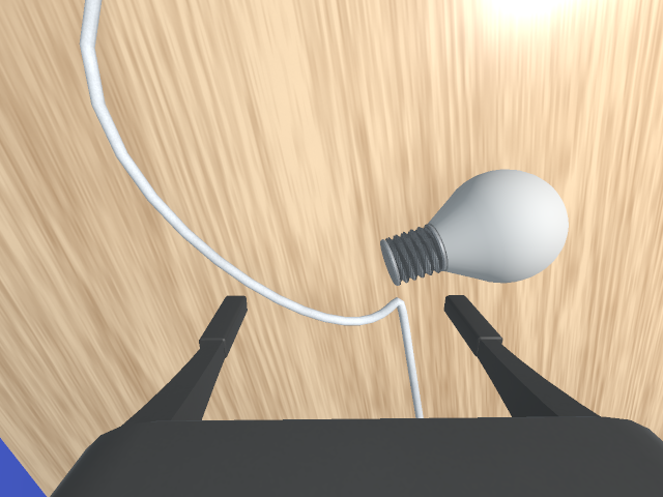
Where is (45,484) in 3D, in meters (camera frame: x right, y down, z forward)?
(-0.207, 0.170, 0.232)

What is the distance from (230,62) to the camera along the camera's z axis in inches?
5.98

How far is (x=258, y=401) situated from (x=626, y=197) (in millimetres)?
270

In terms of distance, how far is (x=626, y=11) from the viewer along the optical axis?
0.526 ft

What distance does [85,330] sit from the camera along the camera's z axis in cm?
19.3

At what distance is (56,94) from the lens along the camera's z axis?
0.491ft

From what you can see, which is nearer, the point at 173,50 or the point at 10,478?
the point at 173,50

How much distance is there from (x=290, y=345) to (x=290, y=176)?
0.358ft

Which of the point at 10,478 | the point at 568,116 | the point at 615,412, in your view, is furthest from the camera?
the point at 10,478

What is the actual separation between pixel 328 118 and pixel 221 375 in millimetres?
174

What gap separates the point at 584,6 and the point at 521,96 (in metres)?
0.047

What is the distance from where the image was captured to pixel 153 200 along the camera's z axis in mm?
165

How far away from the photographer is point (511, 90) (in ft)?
0.552

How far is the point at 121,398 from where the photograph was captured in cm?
21.2

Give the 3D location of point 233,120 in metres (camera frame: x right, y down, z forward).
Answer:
(-0.049, -0.064, 0.161)

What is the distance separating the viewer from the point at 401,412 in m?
0.241

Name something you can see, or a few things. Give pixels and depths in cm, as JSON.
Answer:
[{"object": "bulb", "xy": [485, 232], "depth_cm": 14.1}]

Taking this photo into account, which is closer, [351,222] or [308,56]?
[308,56]
